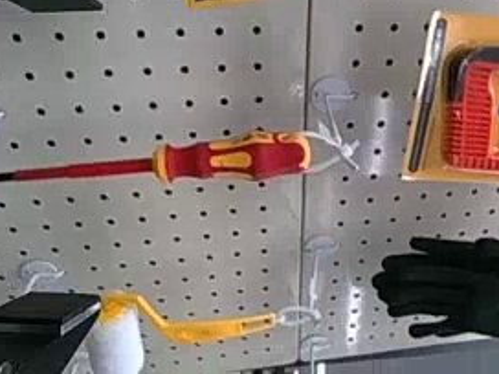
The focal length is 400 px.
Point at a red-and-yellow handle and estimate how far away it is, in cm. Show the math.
Location: (261, 156)
Opposite edges: (152, 159), (308, 153)
Size in the image = sqrt((308 - 152)^2 + (159 - 153)^2) = 156 px
Real size ≈ 9.9 cm
Depth = focal length * real size / size in the image = 400 * 9.9 / 156 = 25.4 cm
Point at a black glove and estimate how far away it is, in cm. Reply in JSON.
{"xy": [485, 283], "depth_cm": 36.5}
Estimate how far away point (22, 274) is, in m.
0.389
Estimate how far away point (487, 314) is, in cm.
37.1
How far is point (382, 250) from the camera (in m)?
0.454
